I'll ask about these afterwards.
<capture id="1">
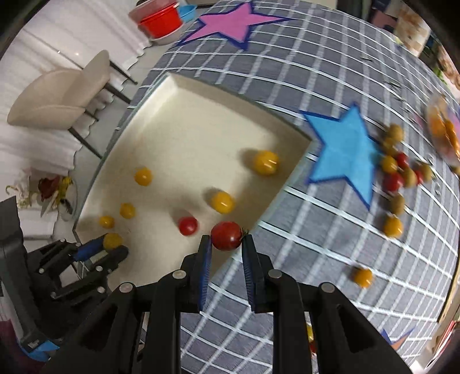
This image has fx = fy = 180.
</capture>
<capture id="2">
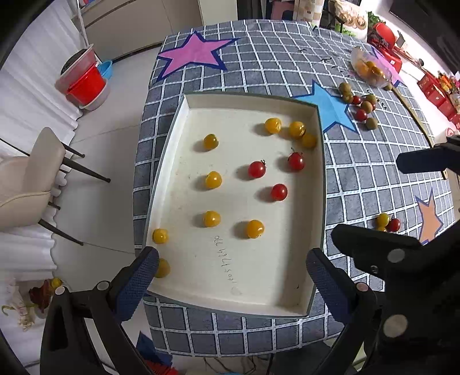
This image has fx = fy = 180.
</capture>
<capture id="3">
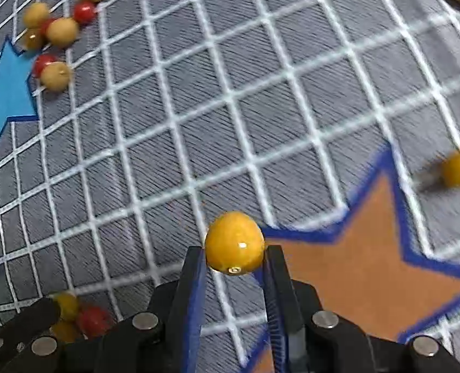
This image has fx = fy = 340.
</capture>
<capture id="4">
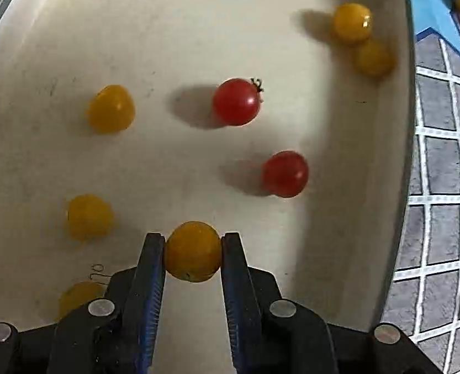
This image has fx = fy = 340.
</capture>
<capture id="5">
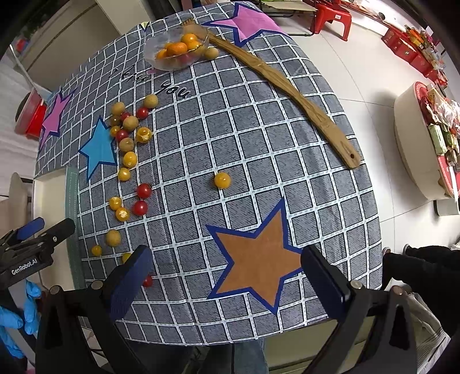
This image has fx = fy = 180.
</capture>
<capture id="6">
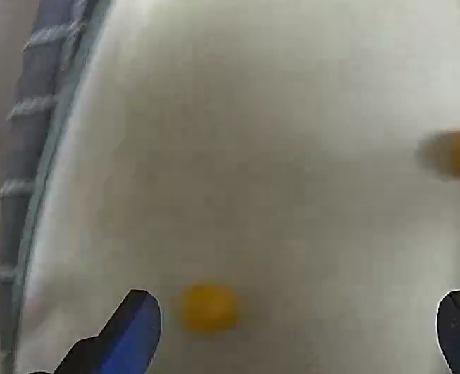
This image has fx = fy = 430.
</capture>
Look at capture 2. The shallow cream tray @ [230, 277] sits 209 millimetres from the camera.
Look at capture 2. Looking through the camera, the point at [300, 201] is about 225 millimetres away.
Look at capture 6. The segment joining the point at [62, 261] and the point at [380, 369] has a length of 139 millimetres.
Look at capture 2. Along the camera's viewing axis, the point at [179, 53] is 322 millimetres out.
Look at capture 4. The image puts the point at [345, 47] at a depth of 185 millimetres.
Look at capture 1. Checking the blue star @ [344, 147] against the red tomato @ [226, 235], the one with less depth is the red tomato.
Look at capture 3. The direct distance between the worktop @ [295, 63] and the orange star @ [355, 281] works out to 131 millimetres.
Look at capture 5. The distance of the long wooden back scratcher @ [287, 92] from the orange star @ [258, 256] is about 247 millimetres.
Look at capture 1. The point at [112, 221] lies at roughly 217 millimetres from the camera.
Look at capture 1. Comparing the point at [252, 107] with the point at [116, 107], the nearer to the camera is the point at [252, 107].
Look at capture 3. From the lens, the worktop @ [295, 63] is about 190 millimetres away.
